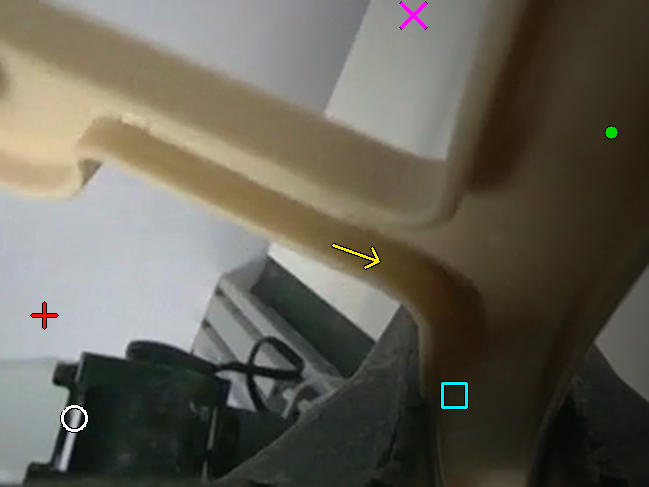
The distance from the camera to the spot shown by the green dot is 0.07 metres.
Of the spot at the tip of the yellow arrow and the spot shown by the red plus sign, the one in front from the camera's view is the spot at the tip of the yellow arrow.
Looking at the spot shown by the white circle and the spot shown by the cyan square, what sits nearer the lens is the spot shown by the cyan square.
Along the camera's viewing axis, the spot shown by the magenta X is 0.63 metres out.
